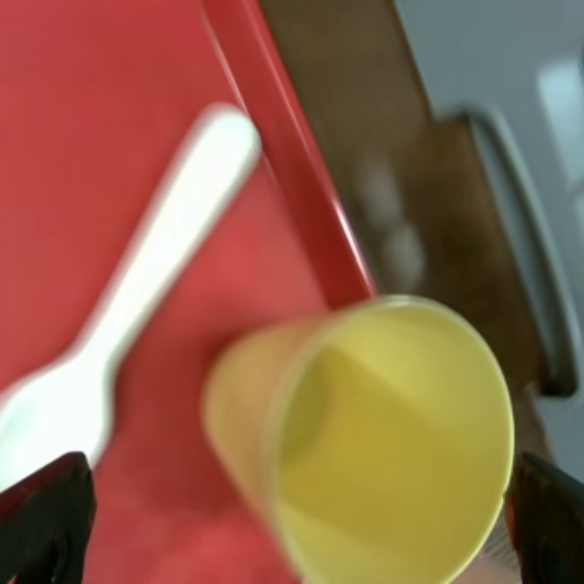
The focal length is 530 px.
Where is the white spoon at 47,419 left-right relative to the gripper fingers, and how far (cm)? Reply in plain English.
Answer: About 7.8 cm left.
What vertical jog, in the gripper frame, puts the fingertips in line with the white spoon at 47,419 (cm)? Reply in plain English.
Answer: It's 3.2 cm down in the gripper's frame.
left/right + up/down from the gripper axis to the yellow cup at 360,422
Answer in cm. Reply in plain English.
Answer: It's 2.0 cm right and 4.7 cm down.
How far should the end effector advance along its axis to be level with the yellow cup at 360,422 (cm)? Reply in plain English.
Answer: Something like 7.2 cm.
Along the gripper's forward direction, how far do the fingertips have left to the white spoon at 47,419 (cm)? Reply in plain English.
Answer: Around 5.5 cm to go.
